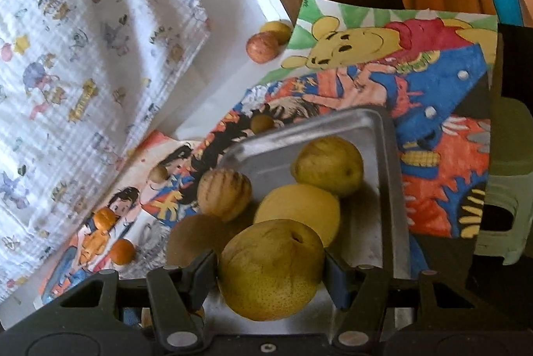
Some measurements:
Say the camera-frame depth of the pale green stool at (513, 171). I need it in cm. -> 42.5 cm
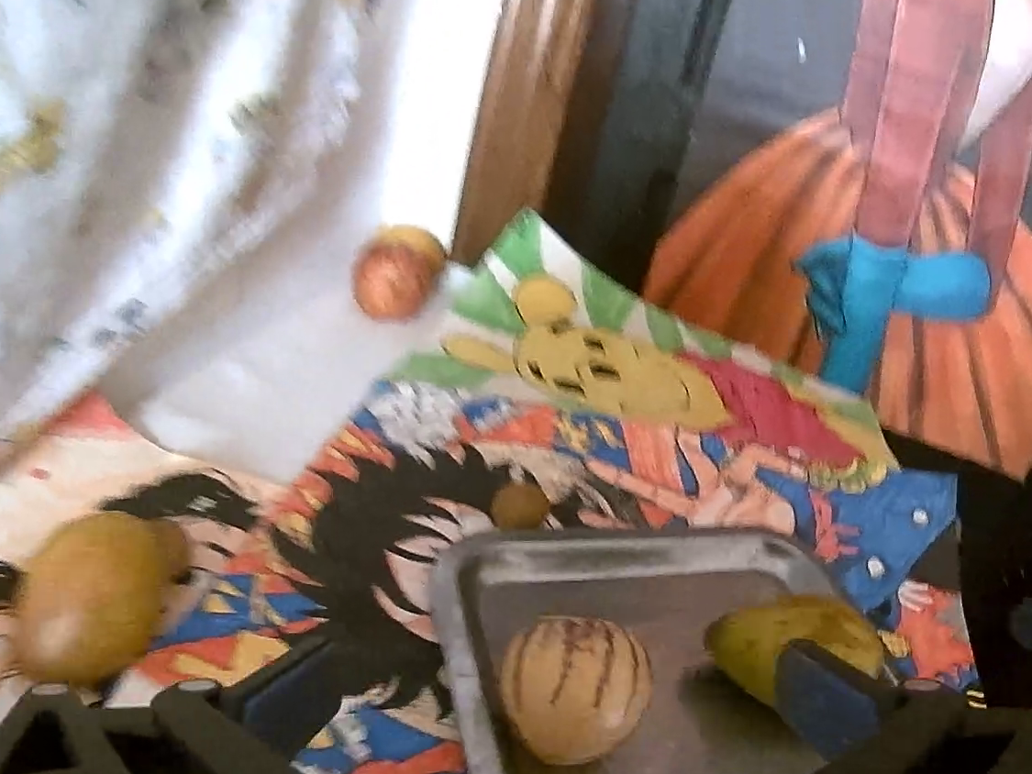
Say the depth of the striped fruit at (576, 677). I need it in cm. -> 21.2 cm
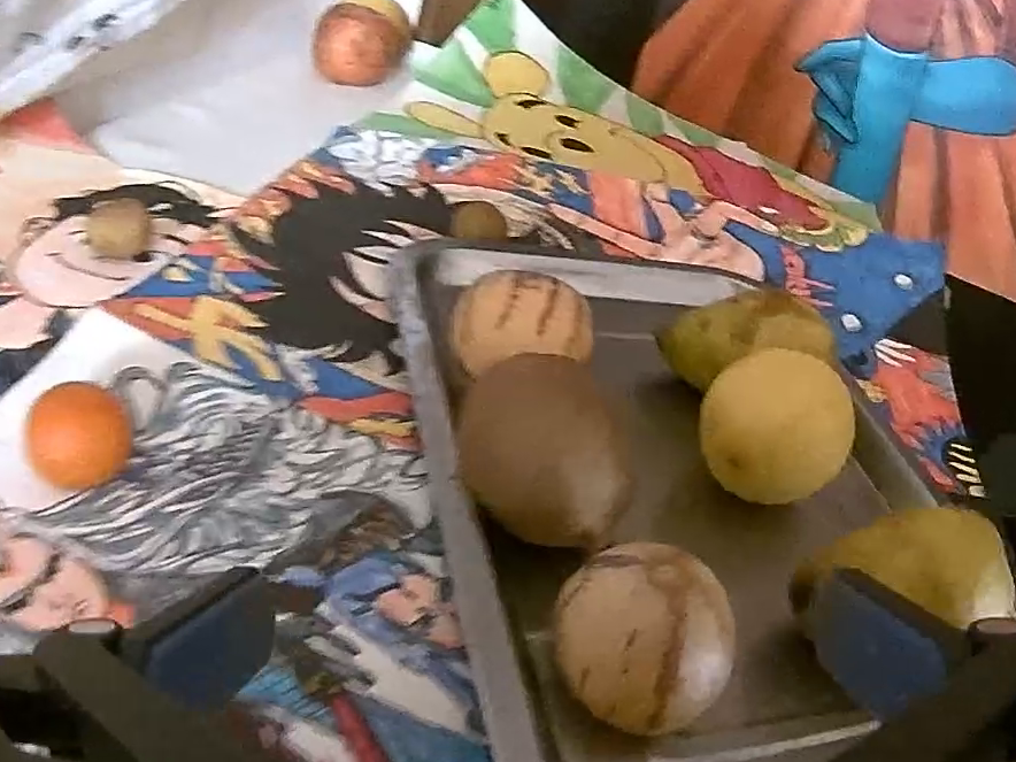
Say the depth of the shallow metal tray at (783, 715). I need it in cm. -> 22.7 cm
